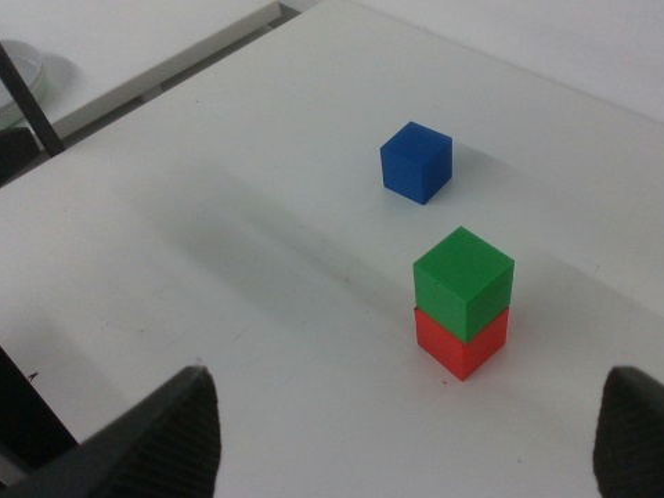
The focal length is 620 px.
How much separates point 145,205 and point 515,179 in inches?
14.75

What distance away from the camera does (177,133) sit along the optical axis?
0.725 metres

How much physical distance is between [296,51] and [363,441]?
522 mm

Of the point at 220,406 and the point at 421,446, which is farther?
the point at 220,406

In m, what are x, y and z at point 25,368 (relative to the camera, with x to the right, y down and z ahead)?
(-0.257, 0.101, 0.548)

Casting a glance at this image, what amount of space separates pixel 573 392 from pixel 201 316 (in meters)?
0.314

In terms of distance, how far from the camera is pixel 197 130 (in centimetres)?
72.4

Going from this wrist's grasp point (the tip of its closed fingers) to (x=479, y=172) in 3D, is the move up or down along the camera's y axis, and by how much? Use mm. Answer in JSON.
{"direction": "up", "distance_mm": 109}

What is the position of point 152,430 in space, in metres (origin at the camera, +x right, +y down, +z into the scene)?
(-0.025, 0.026, 0.091)

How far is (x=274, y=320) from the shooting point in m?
0.543

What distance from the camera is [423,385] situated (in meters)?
0.482

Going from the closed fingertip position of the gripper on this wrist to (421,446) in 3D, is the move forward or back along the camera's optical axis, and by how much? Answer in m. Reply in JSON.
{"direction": "forward", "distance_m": 0.334}

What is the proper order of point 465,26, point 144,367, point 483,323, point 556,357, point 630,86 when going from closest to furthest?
point 483,323 → point 556,357 → point 144,367 → point 630,86 → point 465,26

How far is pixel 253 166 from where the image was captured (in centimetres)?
67.1

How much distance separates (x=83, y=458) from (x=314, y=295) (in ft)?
1.537

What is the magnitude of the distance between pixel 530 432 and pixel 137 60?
26.46 inches

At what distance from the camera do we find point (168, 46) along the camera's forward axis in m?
0.849

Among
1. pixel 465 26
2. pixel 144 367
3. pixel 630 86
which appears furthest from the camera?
pixel 465 26

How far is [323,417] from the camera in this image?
1.569ft

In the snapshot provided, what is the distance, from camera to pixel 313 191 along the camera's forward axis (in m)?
0.634

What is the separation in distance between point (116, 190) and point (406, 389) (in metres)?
0.384

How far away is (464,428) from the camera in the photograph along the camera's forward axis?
45.5 centimetres

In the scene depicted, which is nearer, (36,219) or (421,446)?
(421,446)

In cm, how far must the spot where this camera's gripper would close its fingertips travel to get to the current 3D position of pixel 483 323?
33.5

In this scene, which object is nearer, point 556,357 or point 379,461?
point 379,461

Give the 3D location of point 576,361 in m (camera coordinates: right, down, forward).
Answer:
(0.189, 0.087, 0.476)

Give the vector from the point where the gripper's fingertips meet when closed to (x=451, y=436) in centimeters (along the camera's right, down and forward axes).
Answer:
(7.3, 10.5, 33.5)
